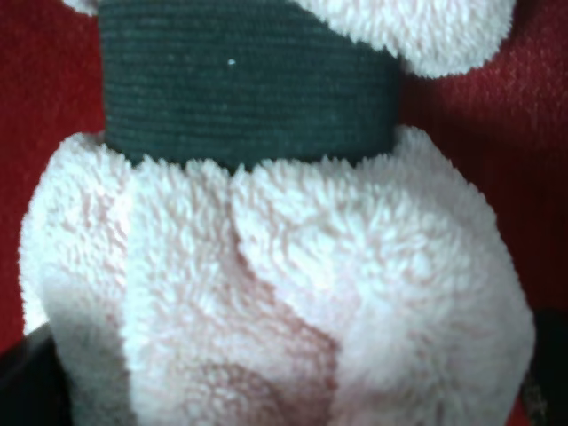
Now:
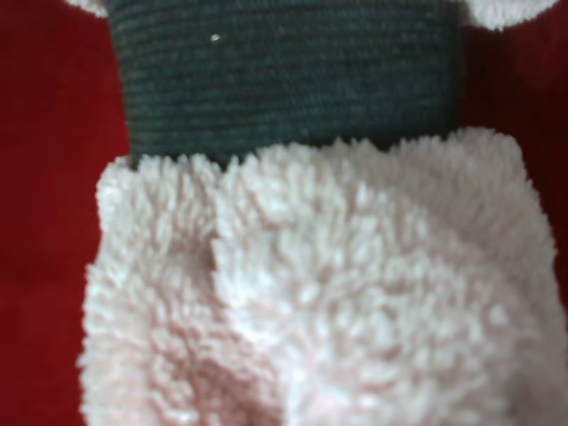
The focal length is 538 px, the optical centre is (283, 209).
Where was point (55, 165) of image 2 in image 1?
out of view
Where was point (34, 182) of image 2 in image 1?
out of view
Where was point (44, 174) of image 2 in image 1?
out of view
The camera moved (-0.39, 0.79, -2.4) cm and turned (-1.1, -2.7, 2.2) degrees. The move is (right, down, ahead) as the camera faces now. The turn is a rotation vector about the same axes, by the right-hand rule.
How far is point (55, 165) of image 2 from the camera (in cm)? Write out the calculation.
Same point in image 1: out of view, so can't triangulate
Estimated depth ≈ 19.1 cm
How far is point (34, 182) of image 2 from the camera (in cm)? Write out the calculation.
Same point in image 1: out of view, so can't triangulate
Estimated depth ≈ 19.3 cm
